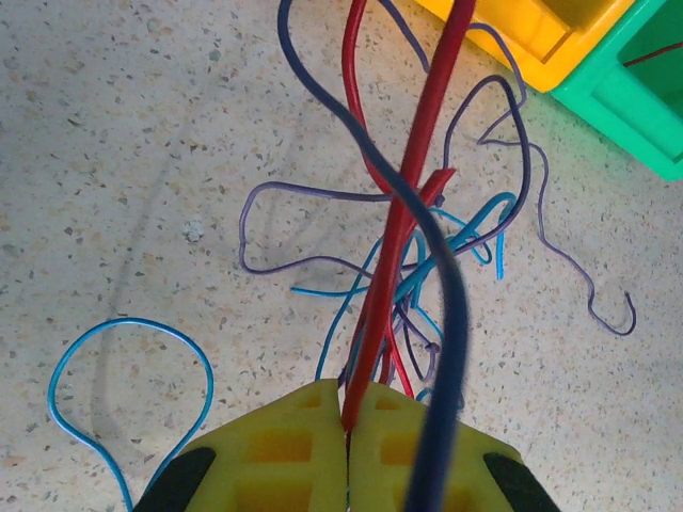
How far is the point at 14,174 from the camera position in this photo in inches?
5.23

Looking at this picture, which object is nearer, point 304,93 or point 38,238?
point 38,238

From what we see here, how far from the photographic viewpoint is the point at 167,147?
15.4cm

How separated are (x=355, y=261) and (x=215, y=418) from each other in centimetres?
8.5

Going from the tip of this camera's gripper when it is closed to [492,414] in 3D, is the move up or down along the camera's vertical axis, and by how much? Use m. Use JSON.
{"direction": "down", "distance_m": 0.049}

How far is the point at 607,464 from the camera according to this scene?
0.830 feet

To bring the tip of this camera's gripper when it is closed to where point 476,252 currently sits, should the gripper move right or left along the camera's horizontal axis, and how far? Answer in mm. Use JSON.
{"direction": "right", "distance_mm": 69}

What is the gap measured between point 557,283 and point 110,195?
235 mm

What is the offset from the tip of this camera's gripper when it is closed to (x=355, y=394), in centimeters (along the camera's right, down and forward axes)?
(0.1, -1.0, -2.2)

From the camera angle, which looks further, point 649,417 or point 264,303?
point 649,417

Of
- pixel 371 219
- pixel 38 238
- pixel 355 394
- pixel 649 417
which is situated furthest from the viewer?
pixel 649 417

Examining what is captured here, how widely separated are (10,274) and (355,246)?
12.5cm

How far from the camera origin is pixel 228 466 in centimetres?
6.1

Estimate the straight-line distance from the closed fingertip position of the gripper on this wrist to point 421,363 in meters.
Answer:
0.112

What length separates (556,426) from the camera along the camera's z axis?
0.236 meters

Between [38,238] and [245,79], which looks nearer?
[38,238]

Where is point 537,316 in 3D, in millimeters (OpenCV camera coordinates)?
(111, 35, 235)

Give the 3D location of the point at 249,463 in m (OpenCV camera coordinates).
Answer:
(-0.014, 0.031, 0.062)

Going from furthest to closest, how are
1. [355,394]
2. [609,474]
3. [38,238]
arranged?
[609,474] → [38,238] → [355,394]

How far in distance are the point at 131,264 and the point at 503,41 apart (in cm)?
18.7

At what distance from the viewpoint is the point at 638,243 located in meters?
0.285

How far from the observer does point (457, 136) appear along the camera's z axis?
0.219 meters

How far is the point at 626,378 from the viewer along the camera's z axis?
26.8 centimetres

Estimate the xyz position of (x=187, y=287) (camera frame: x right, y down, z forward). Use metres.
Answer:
(-0.057, 0.012, 0.154)

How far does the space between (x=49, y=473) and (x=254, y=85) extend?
156 millimetres

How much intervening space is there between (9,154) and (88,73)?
3.8 centimetres

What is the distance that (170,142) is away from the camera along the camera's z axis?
0.155 m
